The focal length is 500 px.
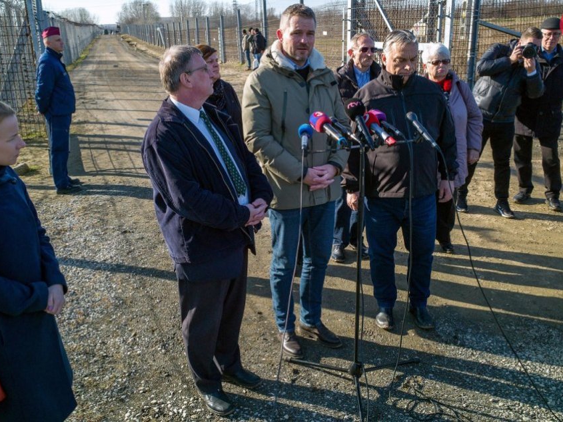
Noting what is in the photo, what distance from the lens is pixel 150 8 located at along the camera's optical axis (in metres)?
80.0

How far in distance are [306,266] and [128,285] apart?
185 cm

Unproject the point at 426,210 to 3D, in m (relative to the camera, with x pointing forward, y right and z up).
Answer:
(3.57, 1.04, 0.01)

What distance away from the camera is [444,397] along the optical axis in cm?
301

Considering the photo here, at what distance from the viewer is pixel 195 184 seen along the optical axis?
99.1 inches

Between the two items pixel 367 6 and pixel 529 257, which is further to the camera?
pixel 367 6

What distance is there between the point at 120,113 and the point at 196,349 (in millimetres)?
11521

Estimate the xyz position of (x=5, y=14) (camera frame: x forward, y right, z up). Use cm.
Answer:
(1016, -559, 399)

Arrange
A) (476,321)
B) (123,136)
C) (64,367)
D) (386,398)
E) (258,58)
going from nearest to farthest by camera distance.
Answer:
(64,367)
(386,398)
(476,321)
(123,136)
(258,58)

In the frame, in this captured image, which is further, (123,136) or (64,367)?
(123,136)

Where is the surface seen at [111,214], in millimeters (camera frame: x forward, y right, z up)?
(6176, -2099, -45)

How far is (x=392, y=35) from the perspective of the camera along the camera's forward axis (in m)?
3.39

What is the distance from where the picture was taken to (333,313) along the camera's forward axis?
399 cm

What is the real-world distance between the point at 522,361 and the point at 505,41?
8.78 metres

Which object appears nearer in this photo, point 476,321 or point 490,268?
point 476,321

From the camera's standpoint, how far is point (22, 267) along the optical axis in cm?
212

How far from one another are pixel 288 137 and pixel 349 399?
1673 millimetres

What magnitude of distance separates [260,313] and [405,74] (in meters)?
2.12

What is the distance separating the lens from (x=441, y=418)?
112 inches

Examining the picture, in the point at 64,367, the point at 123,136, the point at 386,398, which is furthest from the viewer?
the point at 123,136

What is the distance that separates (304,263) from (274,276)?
10.1 inches

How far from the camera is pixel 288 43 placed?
315 cm

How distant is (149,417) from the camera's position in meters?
2.91
